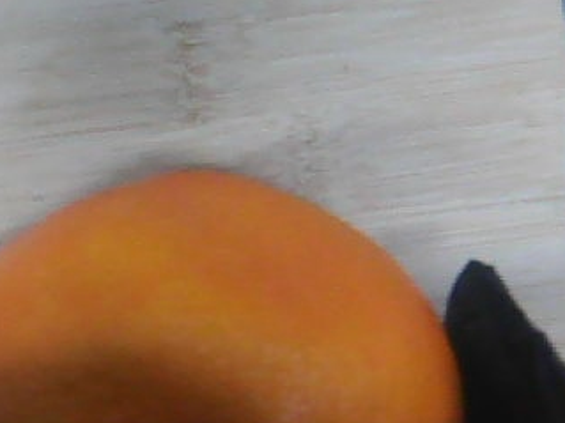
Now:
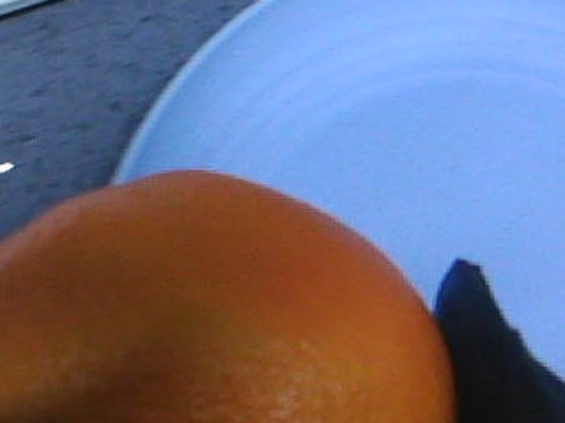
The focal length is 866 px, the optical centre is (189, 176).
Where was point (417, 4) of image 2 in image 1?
out of view
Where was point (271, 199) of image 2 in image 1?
moved
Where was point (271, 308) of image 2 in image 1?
moved
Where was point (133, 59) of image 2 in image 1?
out of view
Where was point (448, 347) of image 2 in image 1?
on the gripper
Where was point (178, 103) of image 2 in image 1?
out of view
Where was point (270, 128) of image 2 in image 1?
out of view
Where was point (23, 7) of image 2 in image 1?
out of view
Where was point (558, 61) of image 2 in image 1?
out of view
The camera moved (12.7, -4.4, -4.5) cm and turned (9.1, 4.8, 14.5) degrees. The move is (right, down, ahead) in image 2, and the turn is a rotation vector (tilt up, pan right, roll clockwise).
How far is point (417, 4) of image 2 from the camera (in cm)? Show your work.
Same point in image 1: out of view, so can't triangulate
Depth ≈ 25.2 cm
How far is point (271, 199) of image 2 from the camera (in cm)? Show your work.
Same point in image 1: it moved, so can't triangulate
Depth ≈ 10.7 cm
